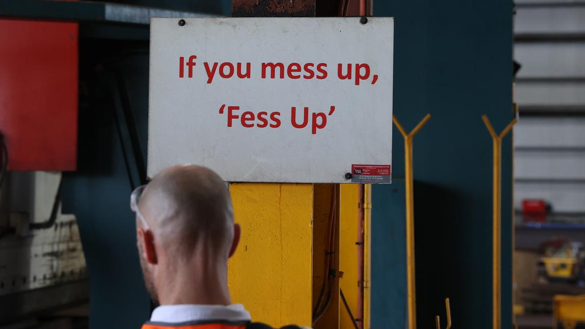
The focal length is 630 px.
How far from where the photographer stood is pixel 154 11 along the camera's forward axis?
3.45 metres

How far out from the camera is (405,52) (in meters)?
4.65

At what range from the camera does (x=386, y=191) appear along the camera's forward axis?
4.57 metres

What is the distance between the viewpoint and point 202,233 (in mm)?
1151

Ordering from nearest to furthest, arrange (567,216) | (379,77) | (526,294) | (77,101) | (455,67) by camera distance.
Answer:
(379,77)
(77,101)
(455,67)
(526,294)
(567,216)

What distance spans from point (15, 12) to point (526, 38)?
13695 millimetres

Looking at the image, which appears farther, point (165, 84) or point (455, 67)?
point (455, 67)

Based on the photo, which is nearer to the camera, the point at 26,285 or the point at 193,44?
the point at 193,44

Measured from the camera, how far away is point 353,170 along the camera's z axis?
1.77 metres

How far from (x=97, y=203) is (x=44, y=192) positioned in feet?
2.69

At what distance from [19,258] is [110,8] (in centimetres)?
185

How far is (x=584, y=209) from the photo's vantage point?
14.6 meters

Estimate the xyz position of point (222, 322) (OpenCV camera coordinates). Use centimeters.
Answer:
(-12, 28, 112)

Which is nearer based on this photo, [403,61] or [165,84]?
[165,84]

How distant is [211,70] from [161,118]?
0.20 metres

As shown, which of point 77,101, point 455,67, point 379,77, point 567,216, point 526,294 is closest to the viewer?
point 379,77

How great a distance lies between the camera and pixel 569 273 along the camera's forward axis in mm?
10026

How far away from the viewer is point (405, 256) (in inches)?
180

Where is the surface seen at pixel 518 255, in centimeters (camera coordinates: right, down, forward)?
(418, 168, 1156)

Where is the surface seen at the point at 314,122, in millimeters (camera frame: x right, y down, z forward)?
(62, -121, 1783)

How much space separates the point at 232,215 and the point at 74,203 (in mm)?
2922

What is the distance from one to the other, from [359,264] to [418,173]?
6.16 feet

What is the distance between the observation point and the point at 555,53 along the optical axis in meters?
14.8
